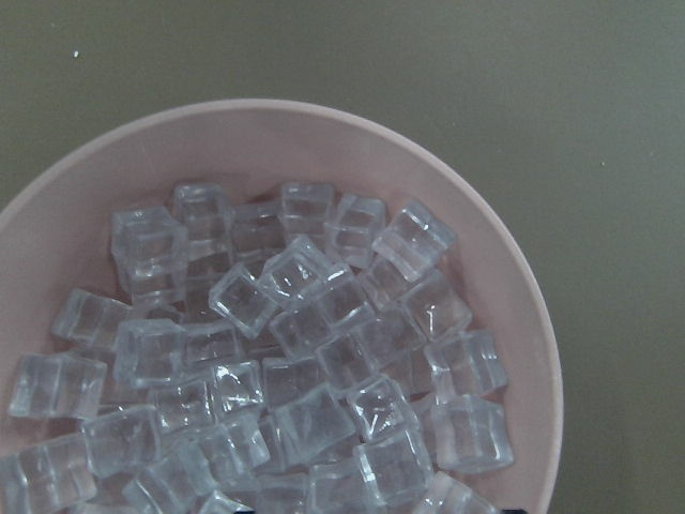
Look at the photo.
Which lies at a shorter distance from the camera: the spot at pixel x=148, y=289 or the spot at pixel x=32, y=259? The spot at pixel x=32, y=259 is closer to the camera.
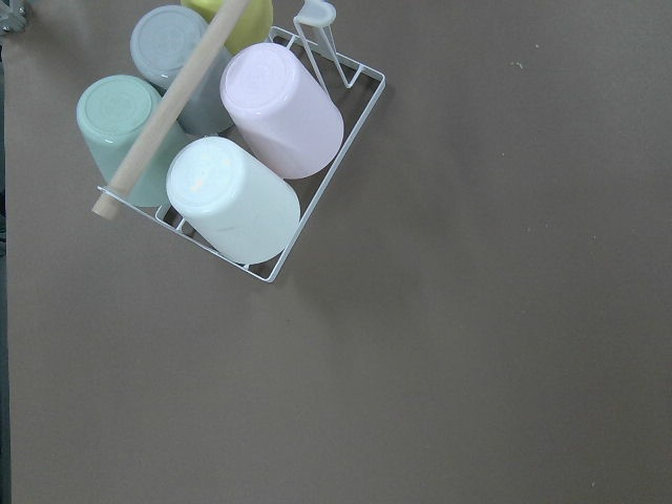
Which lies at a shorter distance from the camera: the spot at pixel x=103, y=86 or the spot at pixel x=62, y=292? The spot at pixel x=103, y=86 is closer to the camera.
